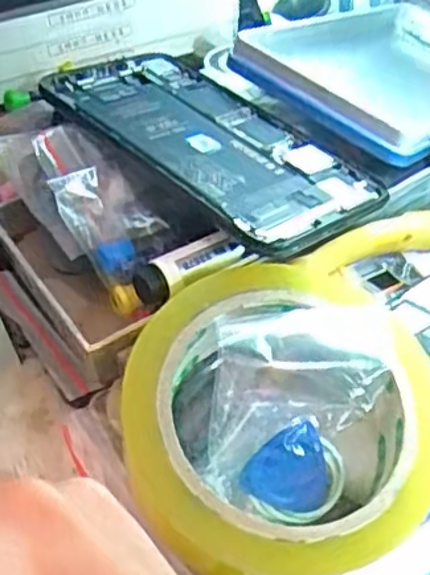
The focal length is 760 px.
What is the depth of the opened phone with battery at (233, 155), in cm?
31.1
